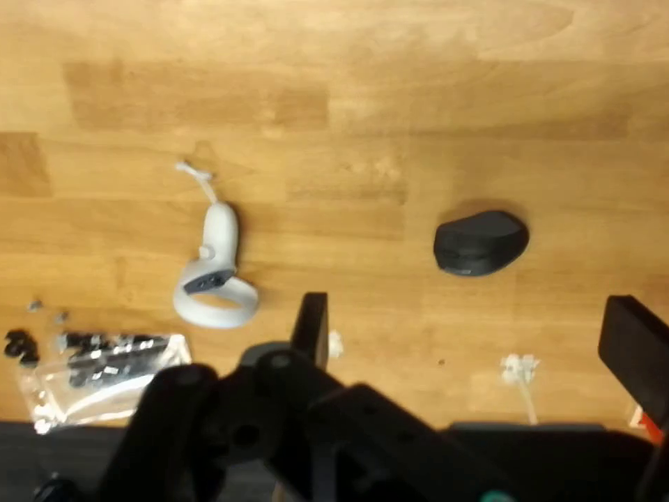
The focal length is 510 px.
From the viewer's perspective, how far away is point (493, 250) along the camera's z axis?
1.763 ft

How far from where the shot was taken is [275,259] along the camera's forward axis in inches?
24.46

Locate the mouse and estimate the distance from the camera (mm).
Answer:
(481,242), 537 mm

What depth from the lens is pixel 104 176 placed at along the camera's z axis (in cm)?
60.0

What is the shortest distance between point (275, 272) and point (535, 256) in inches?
12.11

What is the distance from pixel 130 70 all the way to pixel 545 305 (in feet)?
1.73

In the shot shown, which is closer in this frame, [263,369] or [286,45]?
[263,369]

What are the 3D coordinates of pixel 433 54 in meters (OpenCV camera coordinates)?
(0.095, -0.189, 0.489)

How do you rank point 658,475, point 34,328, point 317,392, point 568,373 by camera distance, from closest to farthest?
point 658,475
point 317,392
point 568,373
point 34,328

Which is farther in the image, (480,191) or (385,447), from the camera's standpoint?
(480,191)

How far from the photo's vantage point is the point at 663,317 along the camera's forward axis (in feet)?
1.93

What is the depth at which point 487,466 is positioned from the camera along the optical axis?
0.07 m

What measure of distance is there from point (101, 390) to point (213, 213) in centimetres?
34.2

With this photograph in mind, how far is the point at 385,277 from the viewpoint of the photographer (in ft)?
2.01

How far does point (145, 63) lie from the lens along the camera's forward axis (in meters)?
0.53

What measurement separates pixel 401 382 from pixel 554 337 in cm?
20.7

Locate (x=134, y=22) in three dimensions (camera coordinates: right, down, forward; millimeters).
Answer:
(-195, -224, 515)

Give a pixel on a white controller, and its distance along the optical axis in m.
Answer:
(219,244), 0.589 m

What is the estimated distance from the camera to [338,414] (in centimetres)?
9.0
